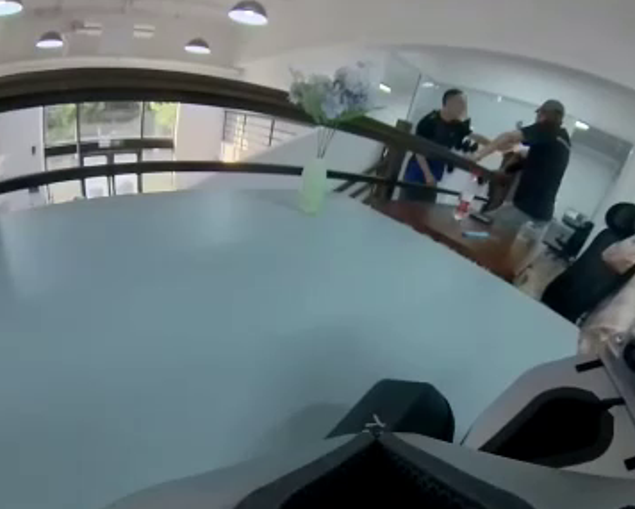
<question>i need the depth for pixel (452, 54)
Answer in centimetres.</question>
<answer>360.2cm</answer>
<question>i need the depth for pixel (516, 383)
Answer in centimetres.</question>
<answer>11.8cm</answer>
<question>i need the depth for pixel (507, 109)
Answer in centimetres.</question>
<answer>341.2cm</answer>
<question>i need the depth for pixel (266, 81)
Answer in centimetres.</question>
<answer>509.1cm</answer>
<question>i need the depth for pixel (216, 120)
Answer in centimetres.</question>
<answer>472.3cm</answer>
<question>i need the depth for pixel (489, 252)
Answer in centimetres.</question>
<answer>74.7cm</answer>
